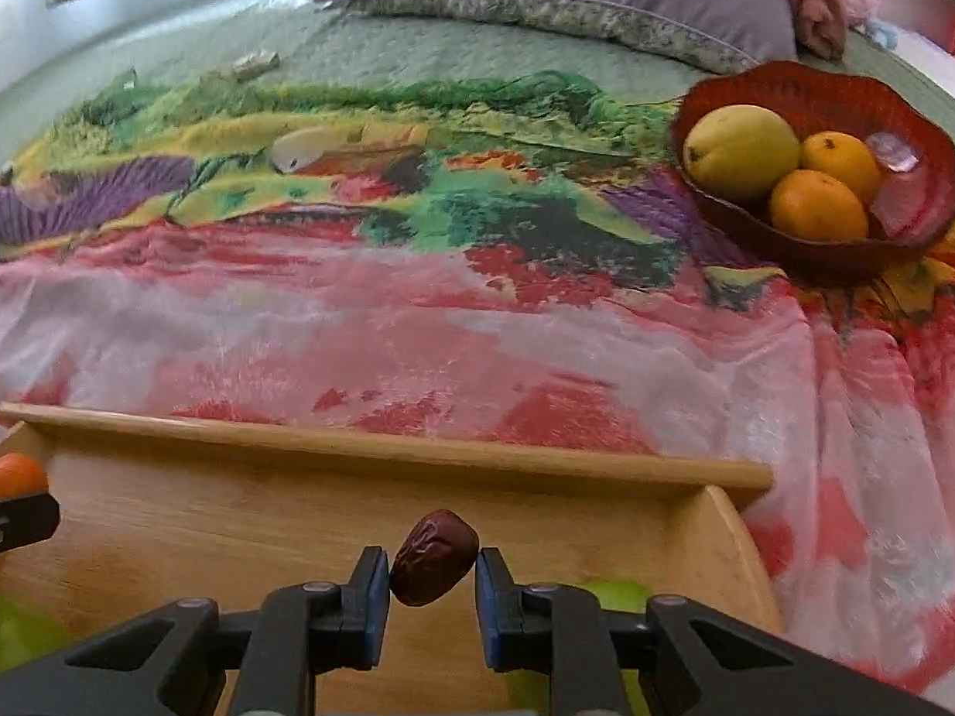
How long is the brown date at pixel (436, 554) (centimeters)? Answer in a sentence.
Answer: Based on the photo, the length of the brown date at pixel (436, 554) is estimated at 2.6 cm.
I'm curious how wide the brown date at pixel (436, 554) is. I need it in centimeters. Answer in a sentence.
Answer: Edge to edge, the brown date at pixel (436, 554) spans 1.7 cm.
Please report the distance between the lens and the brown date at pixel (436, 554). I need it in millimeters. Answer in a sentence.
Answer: Relative to the camera, the brown date at pixel (436, 554) sits at a depth of 142 mm.
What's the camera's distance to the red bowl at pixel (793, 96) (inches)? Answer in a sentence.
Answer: Measured from the camera, the red bowl at pixel (793, 96) is 13.0 in away.
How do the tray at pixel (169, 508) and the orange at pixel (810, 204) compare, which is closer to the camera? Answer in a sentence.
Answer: Between the orange at pixel (810, 204) and the tray at pixel (169, 508), the nearer to the camera turns out to be the tray.
